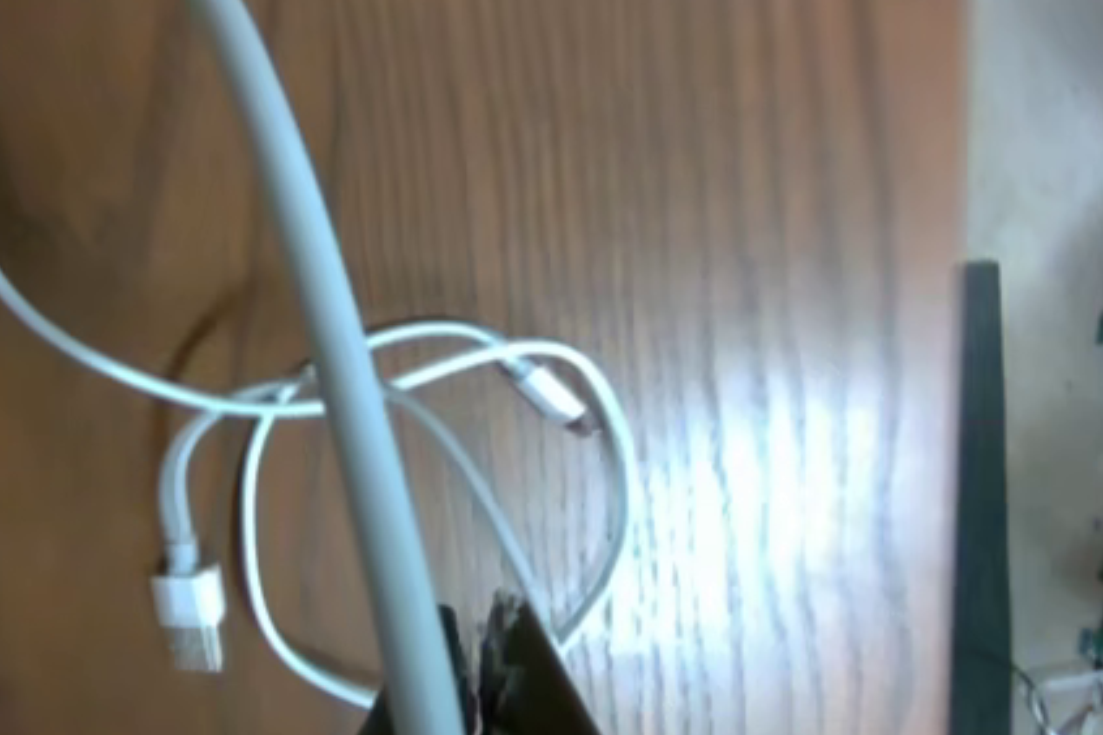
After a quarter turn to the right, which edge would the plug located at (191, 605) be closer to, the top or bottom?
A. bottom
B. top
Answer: B
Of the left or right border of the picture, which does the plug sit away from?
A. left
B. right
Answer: B
